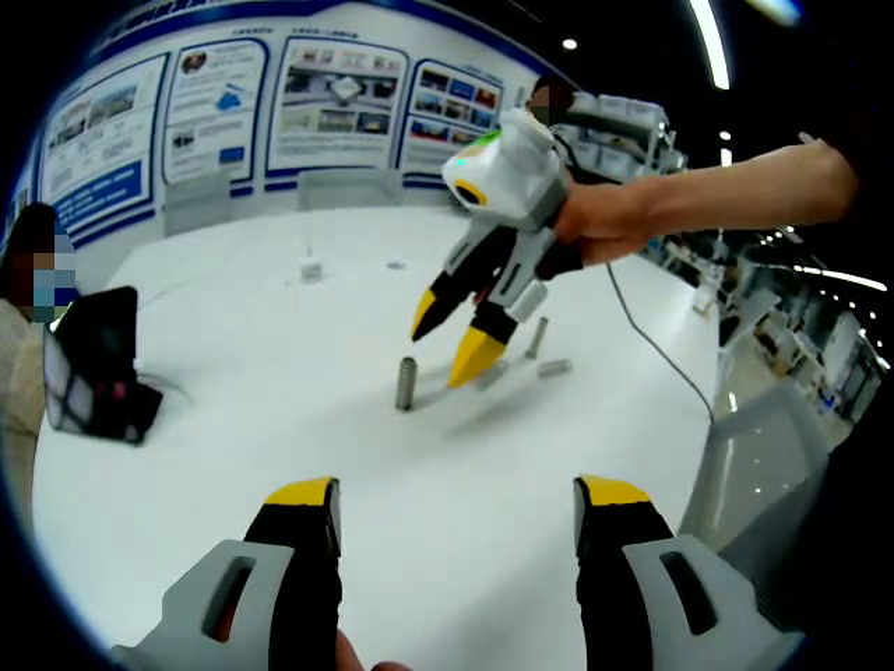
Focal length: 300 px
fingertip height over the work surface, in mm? 102
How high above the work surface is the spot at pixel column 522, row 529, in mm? 0
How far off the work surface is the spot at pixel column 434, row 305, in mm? 93
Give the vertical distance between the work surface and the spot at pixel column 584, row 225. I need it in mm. 193
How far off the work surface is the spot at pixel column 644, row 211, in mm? 221
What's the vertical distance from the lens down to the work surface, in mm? 213
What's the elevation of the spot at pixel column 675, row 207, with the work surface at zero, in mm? 237
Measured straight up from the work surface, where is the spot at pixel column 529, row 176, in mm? 215
